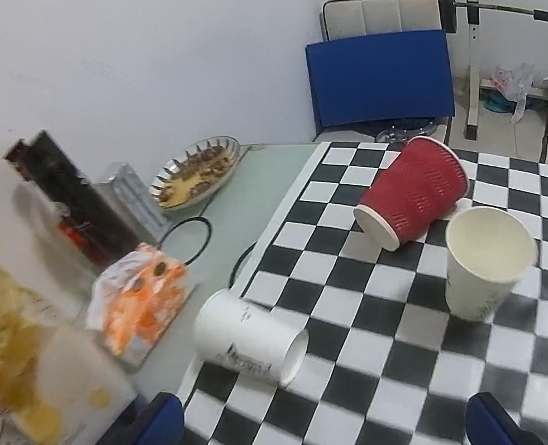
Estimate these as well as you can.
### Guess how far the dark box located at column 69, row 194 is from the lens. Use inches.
14.5 in

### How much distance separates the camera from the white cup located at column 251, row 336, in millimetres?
278 mm

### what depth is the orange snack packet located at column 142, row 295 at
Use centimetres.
37.8 cm

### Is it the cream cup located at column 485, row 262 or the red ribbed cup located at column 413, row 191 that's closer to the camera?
The cream cup

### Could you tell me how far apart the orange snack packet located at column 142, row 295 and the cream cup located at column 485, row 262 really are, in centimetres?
35.8 cm

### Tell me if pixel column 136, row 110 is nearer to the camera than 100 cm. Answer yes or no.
Yes

